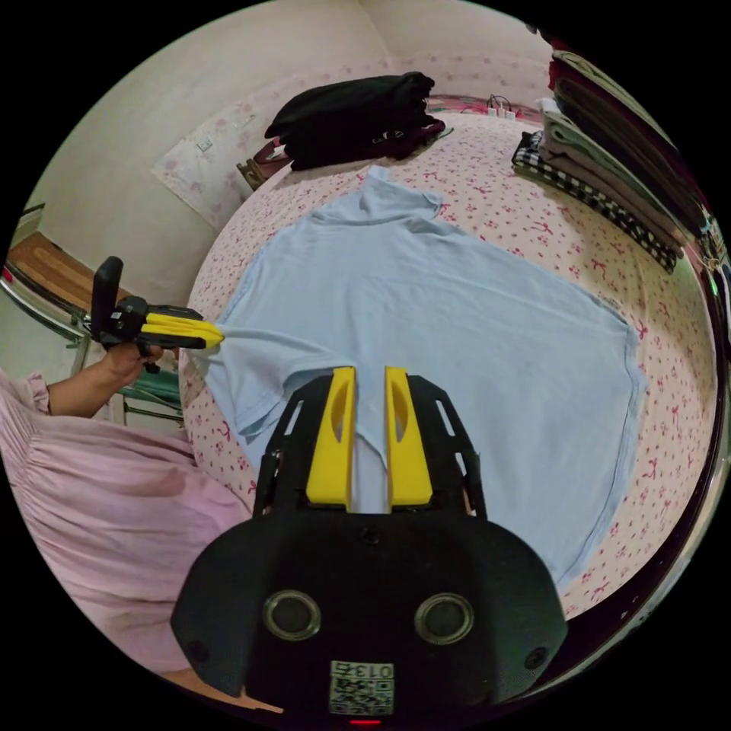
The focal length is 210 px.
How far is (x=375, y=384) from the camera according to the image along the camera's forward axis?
0.189 metres

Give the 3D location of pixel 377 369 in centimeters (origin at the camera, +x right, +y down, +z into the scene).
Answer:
(0.9, -0.2, 19.2)

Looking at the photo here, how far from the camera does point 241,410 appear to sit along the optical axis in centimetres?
21.7

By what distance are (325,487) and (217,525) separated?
0.244 meters

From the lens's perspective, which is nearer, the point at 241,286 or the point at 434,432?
the point at 434,432

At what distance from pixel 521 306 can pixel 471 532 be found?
204 mm

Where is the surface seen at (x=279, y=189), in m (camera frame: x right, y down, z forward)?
(-0.233, -0.485, 0.419)

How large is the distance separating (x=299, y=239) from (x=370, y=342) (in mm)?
238

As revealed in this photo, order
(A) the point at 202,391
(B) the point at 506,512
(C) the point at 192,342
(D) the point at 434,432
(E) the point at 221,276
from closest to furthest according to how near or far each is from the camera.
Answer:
(D) the point at 434,432, (B) the point at 506,512, (C) the point at 192,342, (A) the point at 202,391, (E) the point at 221,276

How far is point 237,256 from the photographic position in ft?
1.177

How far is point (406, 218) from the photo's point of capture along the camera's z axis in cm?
24.2

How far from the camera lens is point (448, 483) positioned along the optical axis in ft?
0.200

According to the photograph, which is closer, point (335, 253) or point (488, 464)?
point (488, 464)

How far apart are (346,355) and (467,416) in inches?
4.85

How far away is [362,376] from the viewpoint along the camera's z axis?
0.195 m

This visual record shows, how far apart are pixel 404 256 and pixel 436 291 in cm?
6.3

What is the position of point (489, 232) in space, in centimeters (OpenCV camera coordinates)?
(15.0, -16.9, 20.1)

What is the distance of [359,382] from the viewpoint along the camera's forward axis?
0.194 m

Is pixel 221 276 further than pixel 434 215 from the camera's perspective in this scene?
Yes

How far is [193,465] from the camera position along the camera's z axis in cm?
24.5

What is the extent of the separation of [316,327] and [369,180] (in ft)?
0.941

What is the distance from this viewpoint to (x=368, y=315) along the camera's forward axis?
0.212 m

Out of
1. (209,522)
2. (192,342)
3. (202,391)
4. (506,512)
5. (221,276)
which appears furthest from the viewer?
(221,276)
